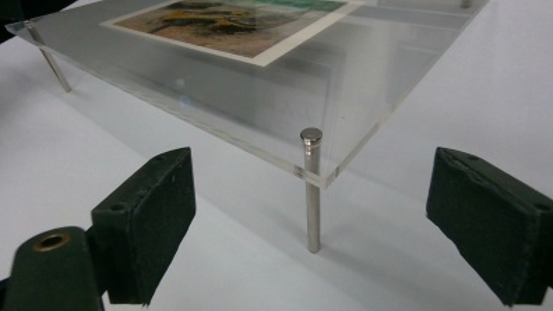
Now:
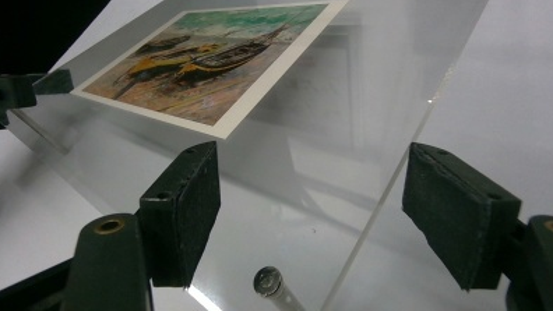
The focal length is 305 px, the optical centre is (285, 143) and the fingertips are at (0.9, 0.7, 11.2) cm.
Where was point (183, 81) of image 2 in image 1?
[219, 30]
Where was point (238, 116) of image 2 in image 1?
[274, 55]
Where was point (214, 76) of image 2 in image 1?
[249, 30]
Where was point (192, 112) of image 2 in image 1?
[230, 48]
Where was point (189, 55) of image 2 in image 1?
[222, 15]
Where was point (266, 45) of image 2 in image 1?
[295, 18]
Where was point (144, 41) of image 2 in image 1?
[175, 0]
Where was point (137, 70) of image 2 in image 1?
[170, 18]
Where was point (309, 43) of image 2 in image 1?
[332, 22]
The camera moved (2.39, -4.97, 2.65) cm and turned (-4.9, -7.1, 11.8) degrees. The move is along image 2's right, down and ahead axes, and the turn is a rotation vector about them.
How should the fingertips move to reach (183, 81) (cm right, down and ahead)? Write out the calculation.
Same point in image 1: (219, 30)
Lens distortion: small
With the camera's turn undone = (219, 30) rotated by (4.9, 7.1, -11.8) degrees = (231, 15)
Disparity in y = 15 - 81 = -66 px
Pixels from centre = 15 - 143 = -128 px
Depth = (focal length · move down - pixels from centre · move ahead) / disparity = (305 · (-4.97) - (-128) · 2.65) / (-66) = (-1515.85 - (-339.2)) / (-66) = -1176.65 / (-66) = 17.8 cm
Right of the camera = (x - centre x) · depth / focal length = (183 - 285) · 17.8 / 305 = -6.0 cm
Down from the camera = (y - centre y) · depth / focal length = (81 - 143) · 17.8 / 305 = -3.6 cm
From the fingertips = (right, down, depth) - fingertips = (-6.0, -3.6, 17.8) - (0.9, 0.7, 11.2) = (-6.9, -4.3, 6.6) cm
Would the fingertips close on that exact spot? no
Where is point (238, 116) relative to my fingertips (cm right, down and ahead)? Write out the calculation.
Same point in image 1: (274, 55)
Lens distortion: small
With the camera's turn undone = (274, 55) rotated by (4.9, 7.1, -11.8) degrees = (291, 27)
Disparity in y = 27 - 116 = -89 px
Pixels from centre = 27 - 143 = -116 px
Depth = (focal length · move down - pixels from centre · move ahead) / disparity = (305 · (-4.97) - (-116) · 2.65) / (-89) = (-1515.85 - (-307.4)) / (-89) = -1208.45 / (-89) = 13.6 cm
Right of the camera = (x - centre x) · depth / focal length = (238 - 285) · 13.6 / 305 = -2.1 cm
Down from the camera = (y - centre y) · depth / focal length = (116 - 143) · 13.6 / 305 = -1.2 cm
From the fingertips = (right, down, depth) - fingertips = (-2.1, -1.2, 13.6) - (0.9, 0.7, 11.2) = (-3.0, -1.9, 2.4) cm
Would the fingertips close on that exact spot? no
